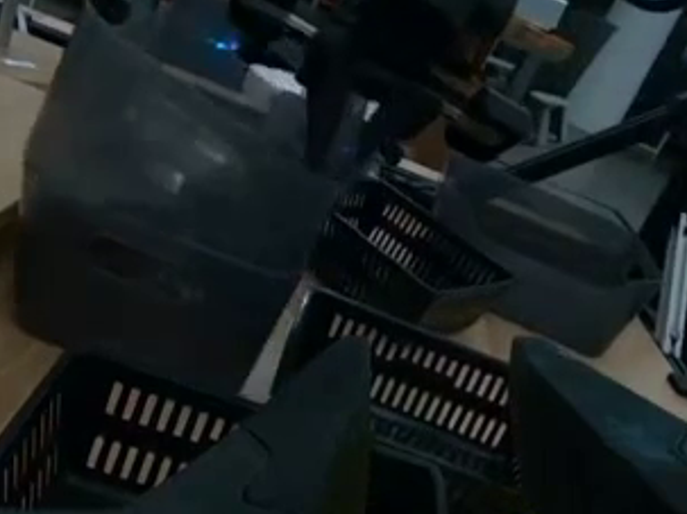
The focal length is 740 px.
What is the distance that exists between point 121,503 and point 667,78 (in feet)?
13.063

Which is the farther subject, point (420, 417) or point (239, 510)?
point (420, 417)

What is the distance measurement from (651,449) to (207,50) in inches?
15.61

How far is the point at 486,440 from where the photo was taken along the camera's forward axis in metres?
0.409

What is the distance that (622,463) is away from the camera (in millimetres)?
68

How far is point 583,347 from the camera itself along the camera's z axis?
617mm

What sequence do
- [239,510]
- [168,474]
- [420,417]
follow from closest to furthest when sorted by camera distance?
[239,510] → [168,474] → [420,417]

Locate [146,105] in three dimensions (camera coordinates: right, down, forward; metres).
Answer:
(-0.084, -0.066, 0.320)

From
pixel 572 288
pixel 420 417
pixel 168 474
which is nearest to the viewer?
pixel 168 474

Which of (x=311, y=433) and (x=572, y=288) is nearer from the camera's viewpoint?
(x=311, y=433)

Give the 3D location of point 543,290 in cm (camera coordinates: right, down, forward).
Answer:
(16.8, 2.8, 60.8)

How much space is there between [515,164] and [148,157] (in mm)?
523

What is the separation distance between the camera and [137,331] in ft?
1.160

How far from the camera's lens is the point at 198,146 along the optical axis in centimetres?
32.4

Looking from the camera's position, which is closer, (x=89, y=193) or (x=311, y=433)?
(x=311, y=433)

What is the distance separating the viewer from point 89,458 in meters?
0.297

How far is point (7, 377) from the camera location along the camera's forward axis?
33.0 centimetres

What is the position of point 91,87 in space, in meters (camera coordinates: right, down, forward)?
(-0.109, -0.074, 0.324)

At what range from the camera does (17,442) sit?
0.244m

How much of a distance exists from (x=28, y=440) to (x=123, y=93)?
5.86 inches

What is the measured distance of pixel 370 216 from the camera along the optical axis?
2.001 feet

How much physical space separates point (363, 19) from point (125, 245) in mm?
165

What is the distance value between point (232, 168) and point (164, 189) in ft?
0.101
